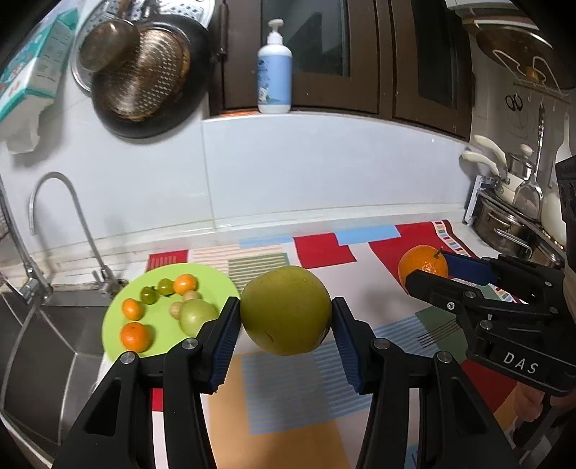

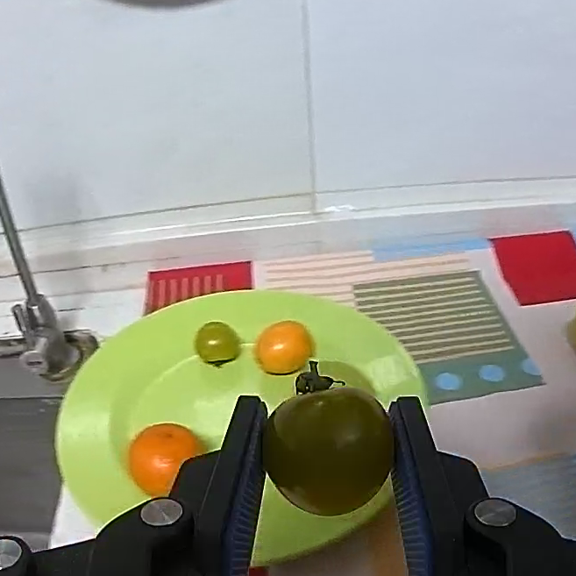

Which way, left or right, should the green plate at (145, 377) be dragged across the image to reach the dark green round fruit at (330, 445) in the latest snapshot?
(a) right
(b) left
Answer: (a) right
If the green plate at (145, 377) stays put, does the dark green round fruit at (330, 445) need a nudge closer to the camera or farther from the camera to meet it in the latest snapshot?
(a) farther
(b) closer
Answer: (a) farther
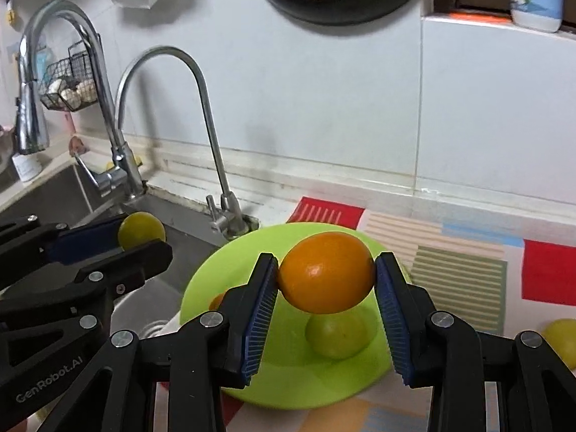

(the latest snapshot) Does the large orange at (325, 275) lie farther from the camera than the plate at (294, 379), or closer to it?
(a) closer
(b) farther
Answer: (a) closer
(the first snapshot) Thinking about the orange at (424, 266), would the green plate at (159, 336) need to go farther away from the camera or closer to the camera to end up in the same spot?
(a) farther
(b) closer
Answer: (b) closer
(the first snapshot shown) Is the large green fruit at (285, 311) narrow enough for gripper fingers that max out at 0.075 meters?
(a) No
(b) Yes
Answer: (b) Yes
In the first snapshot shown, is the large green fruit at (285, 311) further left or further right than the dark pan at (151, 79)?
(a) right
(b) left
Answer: (a) right
